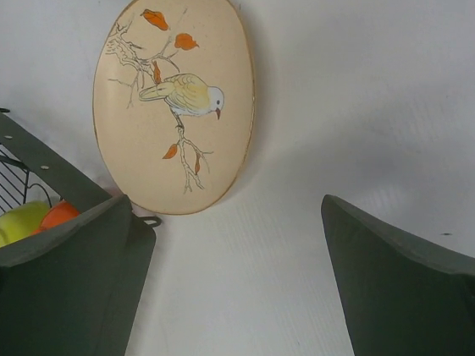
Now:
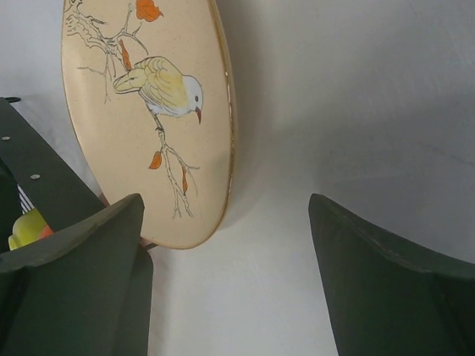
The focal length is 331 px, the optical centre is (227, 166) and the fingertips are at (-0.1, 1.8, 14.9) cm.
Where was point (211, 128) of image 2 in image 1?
[228, 122]
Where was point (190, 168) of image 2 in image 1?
[204, 153]
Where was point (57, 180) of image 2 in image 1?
[64, 172]
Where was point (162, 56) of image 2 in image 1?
[192, 73]
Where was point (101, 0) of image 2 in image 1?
[144, 32]
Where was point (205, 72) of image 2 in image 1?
[229, 84]
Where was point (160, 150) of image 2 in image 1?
[177, 143]
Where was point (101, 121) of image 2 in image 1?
[120, 122]
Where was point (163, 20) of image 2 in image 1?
[198, 50]
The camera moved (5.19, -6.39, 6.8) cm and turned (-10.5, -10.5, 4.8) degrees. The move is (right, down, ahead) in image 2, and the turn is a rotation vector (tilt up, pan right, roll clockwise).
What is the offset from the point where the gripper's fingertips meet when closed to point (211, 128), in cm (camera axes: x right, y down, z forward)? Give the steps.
Match in image 1: (228, 122)
Lens distortion: small
Without the rotation = (228, 122) rotated by (10.5, 10.5, -4.8) degrees = (284, 54)
Parallax in y = 54 − 128 = -74 px
Pixels from centre = 54 − 166 = -112 px
Depth = (focal length × move down − pixels from centre × move ahead) / parallax = (331 × (-6.39) − (-112) × 6.8) / (-74) = (-2115.09 − (-761.6)) / (-74) = -1353.49 / (-74) = 18.3 cm
Right of the camera = (x − centre x) × depth / focal length = (211 − 227) × 18.3 / 331 = -0.9 cm
Down from the camera = (y − centre y) × depth / focal length = (128 − 166) × 18.3 / 331 = -2.1 cm
Offset = (right, down, depth) − fingertips = (-0.9, -2.1, 18.3) − (-0.1, 1.8, 14.9) = (-0.8, -3.9, 3.4) cm
If I closed now, would that point be between the fingertips? no
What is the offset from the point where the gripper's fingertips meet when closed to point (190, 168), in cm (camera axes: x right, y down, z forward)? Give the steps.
Match in image 1: (204, 153)
Lens distortion: small
Without the rotation = (204, 153) rotated by (10.5, 10.5, -4.8) degrees = (261, 90)
Parallax in y = 90 − 168 = -78 px
Pixels from centre = 90 − 166 = -76 px
Depth = (focal length × move down − pixels from centre × move ahead) / parallax = (331 × (-6.39) − (-76) × 6.8) / (-78) = (-2115.09 − (-516.8)) / (-78) = -1598.29 / (-78) = 20.5 cm
Right of the camera = (x − centre x) × depth / focal length = (190 − 227) × 20.5 / 331 = -2.3 cm
Down from the camera = (y − centre y) × depth / focal length = (168 − 166) × 20.5 / 331 = 0.1 cm
Offset = (right, down, depth) − fingertips = (-2.3, 0.1, 20.5) − (-0.1, 1.8, 14.9) = (-2.2, -1.7, 5.6) cm
If I closed now, would that point be between the fingertips? no
